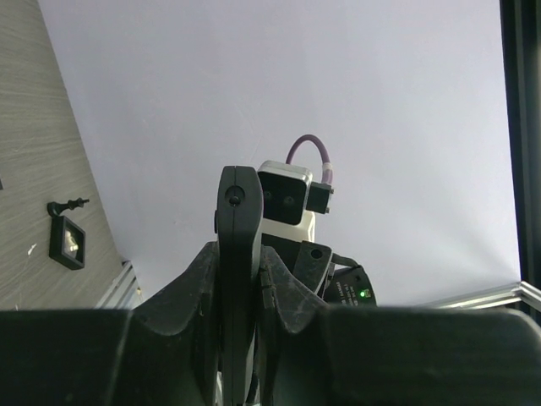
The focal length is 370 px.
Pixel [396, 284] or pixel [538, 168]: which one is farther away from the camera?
pixel [538, 168]

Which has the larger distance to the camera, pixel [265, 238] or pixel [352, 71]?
pixel [352, 71]

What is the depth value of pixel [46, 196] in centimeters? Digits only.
55.9

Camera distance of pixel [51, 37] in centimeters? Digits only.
70.5

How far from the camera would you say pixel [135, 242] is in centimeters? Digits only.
82.5

